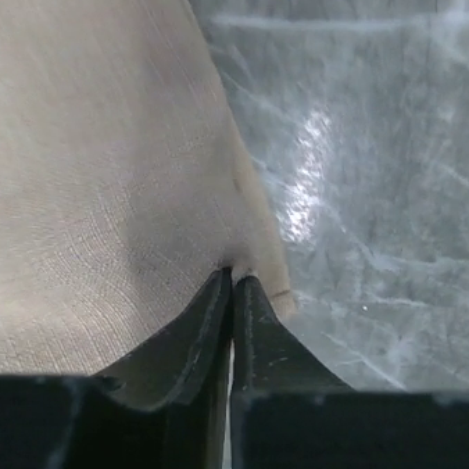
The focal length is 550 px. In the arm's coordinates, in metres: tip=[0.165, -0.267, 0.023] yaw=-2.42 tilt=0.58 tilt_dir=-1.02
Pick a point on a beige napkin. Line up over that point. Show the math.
Beige napkin: pixel (35, 176)
Where the gripper would land: (233, 270)
Offset right in the image ~ -0.052 m
Offset up in the image ~ 0.030 m
Image right, in the arm's axes = (cos(yaw), sin(yaw)) = (cos(-2.42), sin(-2.42)) = (-0.751, -0.661)
Image up, in the arm's axes = (-sin(yaw), cos(yaw)) = (0.661, -0.751)
Move = offset right * image right + offset up * image up = -0.052 * (-0.751, -0.661) + 0.030 * (0.661, -0.751) = (0.059, 0.012) m
New position = tip + move = (0.165, -0.267) + (0.059, 0.012) = (0.224, -0.255) m
Length of the move = sqrt(0.059**2 + 0.012**2) = 0.060 m
Lined up already (within 0.02 m)? 0.060 >= 0.02, so no
